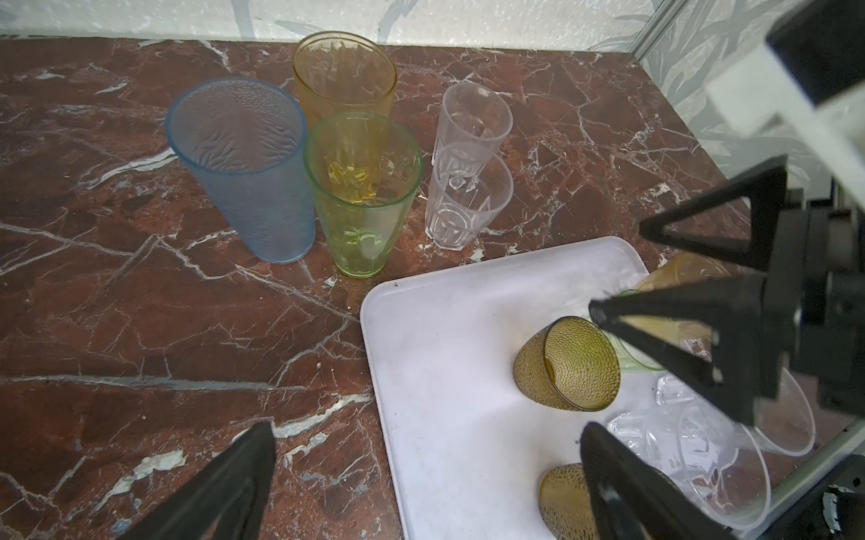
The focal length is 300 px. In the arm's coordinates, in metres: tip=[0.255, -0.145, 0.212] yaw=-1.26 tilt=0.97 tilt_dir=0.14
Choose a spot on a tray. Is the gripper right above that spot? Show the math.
Tray: pixel (473, 441)
Going straight down, the gripper lands at: (375, 437)
Error right in the image ≈ 0.090 m
Error up in the image ≈ -0.004 m
Image right, in the arm's axes = (cos(yaw), sin(yaw)) = (cos(-1.26), sin(-1.26)) = (0.306, -0.952)
Image up, in the arm's axes = (-sin(yaw), cos(yaw)) = (0.952, 0.306)
Move = error right * image right + error up * image up = 0.090 * (0.306, -0.952) + (-0.004) * (0.952, 0.306) = (0.024, -0.087) m
New position = tip + move = (0.255, -0.145) + (0.024, -0.087) = (0.279, -0.232) m
Distance to move = sqrt(0.024^2 + (-0.087)^2) = 0.090 m
Lined up (within 0.02 m)? 0.090 >= 0.02, so no
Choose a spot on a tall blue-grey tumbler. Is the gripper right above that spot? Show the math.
Tall blue-grey tumbler: pixel (235, 124)
Going straight down, the gripper lands at: (375, 437)
Error right in the image ≈ -0.135 m
Error up in the image ≈ 0.204 m
Image right, in the arm's axes = (cos(yaw), sin(yaw)) = (cos(-1.26), sin(-1.26)) = (0.306, -0.952)
Image up, in the arm's axes = (-sin(yaw), cos(yaw)) = (0.952, 0.306)
Move = error right * image right + error up * image up = -0.135 * (0.306, -0.952) + 0.204 * (0.952, 0.306) = (0.153, 0.191) m
New position = tip + move = (0.255, -0.145) + (0.153, 0.191) = (0.408, 0.046) m
Distance to move = sqrt(0.153^2 + 0.191^2) = 0.245 m
Lined up (within 0.02 m)? 0.245 >= 0.02, so no
